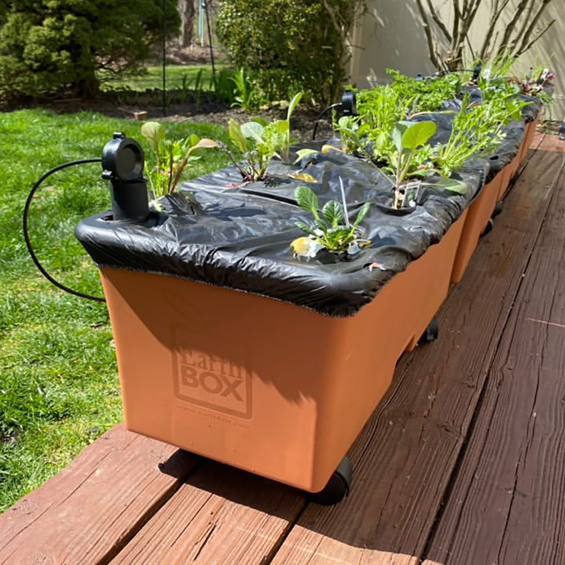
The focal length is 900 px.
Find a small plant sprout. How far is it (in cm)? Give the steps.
Position in the image: (261, 143)
Opposite edges: (236, 167), (301, 95)
Size in the image = √((301 − 236)² + (167 − 95)²) = 97 px
Physical size ≈ 19.4 cm
Depth = focal length × physical size ÷ size in the image = 900 × 19.4 ÷ 97 = 180.0 cm
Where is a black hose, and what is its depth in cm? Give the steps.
Position in the image: (27, 233)
Opposite edges: (48, 170), (57, 287)
Size in the image = √((57 − 48)² + (287 − 170)²) = 117 px
Physical size ≈ 18.9 cm
Depth = focal length × physical size ÷ size in the image = 900 × 18.9 ÷ 117 = 145.4 cm
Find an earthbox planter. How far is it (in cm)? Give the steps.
Position in the image: (264, 366)
Opposite edges: (120, 377), (416, 340)
Size in the image = √((416 − 120)² + (377 − 340)²) = 298 px
Physical size ≈ 44.9 cm
Depth = focal length × physical size ÷ size in the image = 900 × 44.9 ÷ 298 = 135.6 cm
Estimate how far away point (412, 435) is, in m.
1.61
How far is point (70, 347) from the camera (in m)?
1.98
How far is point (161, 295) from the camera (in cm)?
132.9
